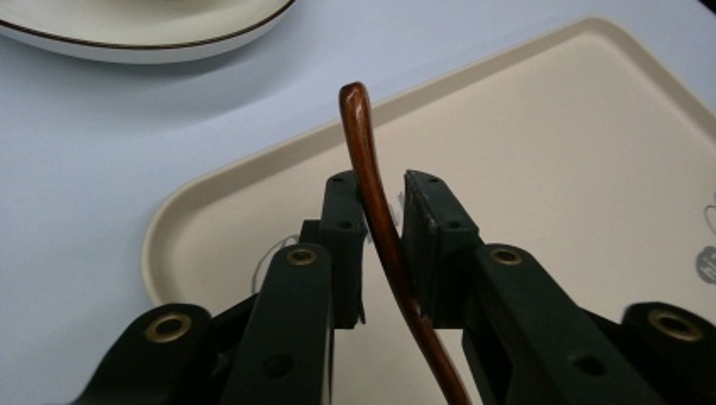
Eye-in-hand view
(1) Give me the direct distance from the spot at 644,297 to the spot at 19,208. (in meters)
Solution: 0.292
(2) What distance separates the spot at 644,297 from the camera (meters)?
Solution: 0.197
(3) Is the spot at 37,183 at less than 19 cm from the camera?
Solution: Yes
